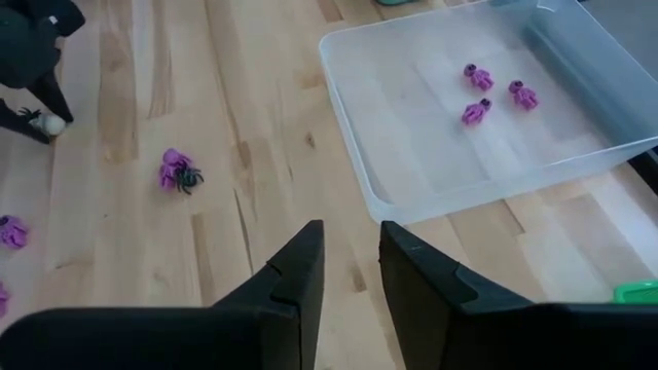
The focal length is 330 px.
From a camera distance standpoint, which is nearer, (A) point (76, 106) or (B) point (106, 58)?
(A) point (76, 106)

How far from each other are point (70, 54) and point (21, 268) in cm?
27.3

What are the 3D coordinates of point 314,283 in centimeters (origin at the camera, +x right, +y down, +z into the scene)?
(-0.2, 2.1, 7.2)

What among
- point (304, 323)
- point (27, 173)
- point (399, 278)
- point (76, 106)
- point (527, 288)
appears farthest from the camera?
point (76, 106)

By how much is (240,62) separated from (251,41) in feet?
0.12

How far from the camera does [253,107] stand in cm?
36.1

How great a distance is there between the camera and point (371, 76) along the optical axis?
372 mm

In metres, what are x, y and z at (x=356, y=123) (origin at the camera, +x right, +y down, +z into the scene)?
(0.032, -0.061, 0.343)

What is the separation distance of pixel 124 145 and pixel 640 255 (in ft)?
1.58

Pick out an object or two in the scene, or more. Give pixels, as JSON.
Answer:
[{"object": "clear bin", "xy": [355, 76]}]

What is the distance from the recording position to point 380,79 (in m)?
0.37

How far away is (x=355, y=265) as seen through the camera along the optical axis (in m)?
0.28

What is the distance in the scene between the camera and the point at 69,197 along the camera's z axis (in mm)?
320

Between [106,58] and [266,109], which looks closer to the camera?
[266,109]

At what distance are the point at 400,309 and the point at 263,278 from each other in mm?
40

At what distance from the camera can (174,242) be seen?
0.29 meters

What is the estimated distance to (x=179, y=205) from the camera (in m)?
0.31

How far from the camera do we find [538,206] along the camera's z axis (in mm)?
292
